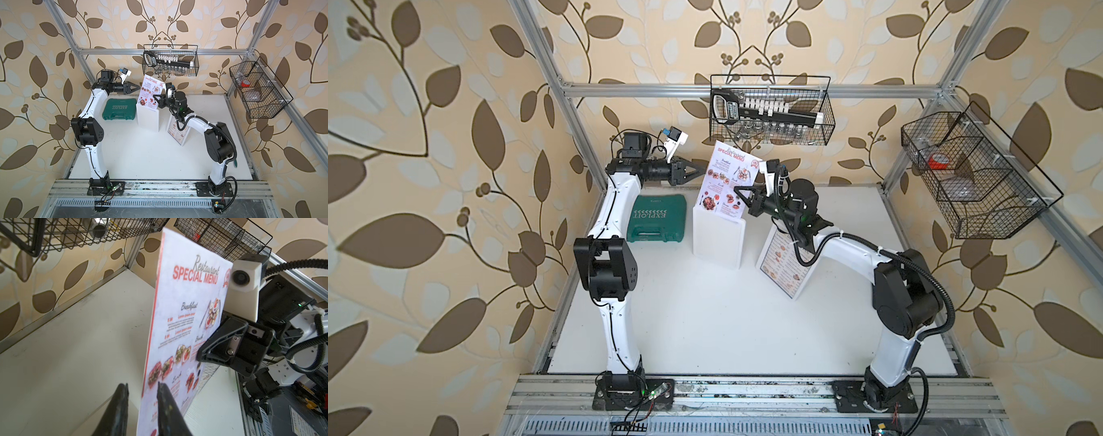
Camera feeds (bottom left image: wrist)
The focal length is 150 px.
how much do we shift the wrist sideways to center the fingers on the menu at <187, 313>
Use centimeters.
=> 3.7 cm to the right.
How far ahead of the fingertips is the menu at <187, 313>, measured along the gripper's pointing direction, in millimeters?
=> Roughly 43 mm.
